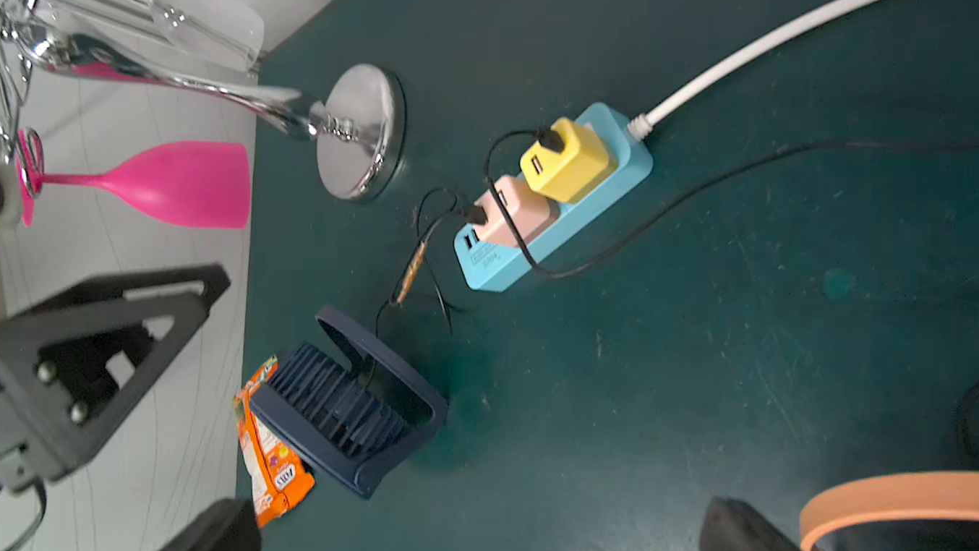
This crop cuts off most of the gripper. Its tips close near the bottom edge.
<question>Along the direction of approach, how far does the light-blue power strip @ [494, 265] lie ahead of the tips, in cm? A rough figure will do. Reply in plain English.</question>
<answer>To be level with the light-blue power strip @ [494, 265], the gripper must still advance 27 centimeters.</answer>
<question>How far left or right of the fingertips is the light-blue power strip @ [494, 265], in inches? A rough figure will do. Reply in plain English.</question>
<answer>Lining my fingers up with the light-blue power strip @ [494, 265] takes a sideways move of 1 inch right.</answer>
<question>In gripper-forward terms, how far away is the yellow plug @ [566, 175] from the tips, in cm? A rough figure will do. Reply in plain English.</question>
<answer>Looking down the gripper's axis, the fingertips are behind the yellow plug @ [566, 175] by 22 centimeters.</answer>
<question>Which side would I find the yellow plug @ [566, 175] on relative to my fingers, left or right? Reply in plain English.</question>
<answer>To line up with the yellow plug @ [566, 175], the gripper must shift right.</answer>
